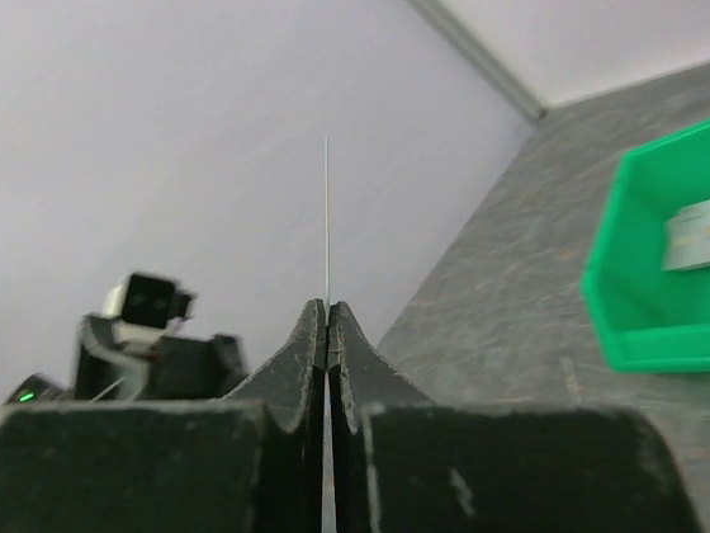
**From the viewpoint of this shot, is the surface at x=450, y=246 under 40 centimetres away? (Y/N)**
N

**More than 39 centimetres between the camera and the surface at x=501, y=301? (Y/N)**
Y

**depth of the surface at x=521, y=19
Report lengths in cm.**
about 72.4 centimetres

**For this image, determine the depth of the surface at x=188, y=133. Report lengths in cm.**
about 73.5 centimetres

